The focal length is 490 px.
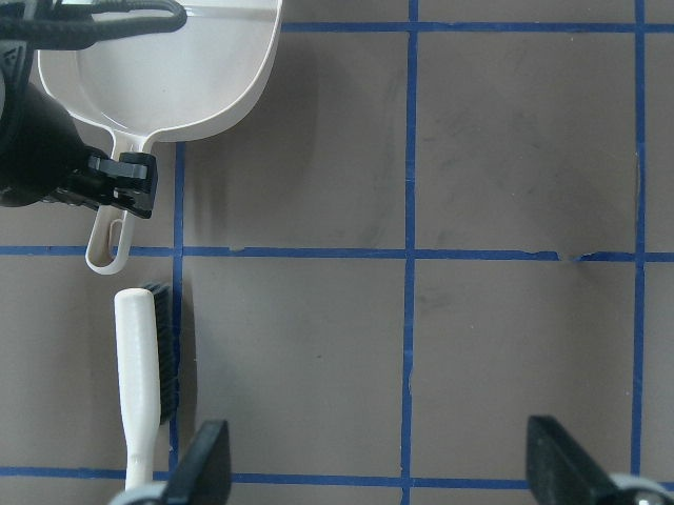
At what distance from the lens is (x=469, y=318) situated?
0.51m

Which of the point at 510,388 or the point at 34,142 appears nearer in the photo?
the point at 34,142

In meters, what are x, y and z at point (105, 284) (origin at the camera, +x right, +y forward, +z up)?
(-0.251, 0.515, -0.038)

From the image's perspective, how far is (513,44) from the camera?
50.4 cm

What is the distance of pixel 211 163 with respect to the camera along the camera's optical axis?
512 mm

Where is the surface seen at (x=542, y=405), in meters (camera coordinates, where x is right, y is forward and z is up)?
(0.206, 0.503, -0.162)

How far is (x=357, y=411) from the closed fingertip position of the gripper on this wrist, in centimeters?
36.5

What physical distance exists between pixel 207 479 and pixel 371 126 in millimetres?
434

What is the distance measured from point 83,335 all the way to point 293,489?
0.904 ft

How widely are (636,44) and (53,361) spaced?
2.287ft

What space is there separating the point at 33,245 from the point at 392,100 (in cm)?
41.0

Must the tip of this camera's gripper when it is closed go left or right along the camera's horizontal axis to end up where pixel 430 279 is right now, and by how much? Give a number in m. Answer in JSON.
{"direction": "right", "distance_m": 0.080}

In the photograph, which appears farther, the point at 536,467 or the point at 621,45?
the point at 621,45

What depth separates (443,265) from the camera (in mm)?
506

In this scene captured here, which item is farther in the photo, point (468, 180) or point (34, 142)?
point (468, 180)

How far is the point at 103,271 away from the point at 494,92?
417mm

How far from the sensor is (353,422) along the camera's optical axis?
0.51 m

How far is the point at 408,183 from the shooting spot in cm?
50.7

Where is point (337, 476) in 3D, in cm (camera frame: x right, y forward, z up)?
(-0.6, 50.8, -23.8)

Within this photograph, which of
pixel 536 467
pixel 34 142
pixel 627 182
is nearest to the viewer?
pixel 536 467

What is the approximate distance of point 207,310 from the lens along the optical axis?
20.18 inches

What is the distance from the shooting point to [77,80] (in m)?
0.48

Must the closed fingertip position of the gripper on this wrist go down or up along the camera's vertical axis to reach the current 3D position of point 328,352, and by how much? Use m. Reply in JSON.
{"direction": "down", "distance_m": 0.049}

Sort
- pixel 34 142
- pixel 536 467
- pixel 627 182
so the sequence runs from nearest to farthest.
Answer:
pixel 536 467
pixel 34 142
pixel 627 182

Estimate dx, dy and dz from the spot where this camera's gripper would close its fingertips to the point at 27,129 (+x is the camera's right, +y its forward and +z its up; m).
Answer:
(-0.189, 0.114, 0.128)

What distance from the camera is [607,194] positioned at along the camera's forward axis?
0.50 meters

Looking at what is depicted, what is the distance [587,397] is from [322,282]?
0.30 metres
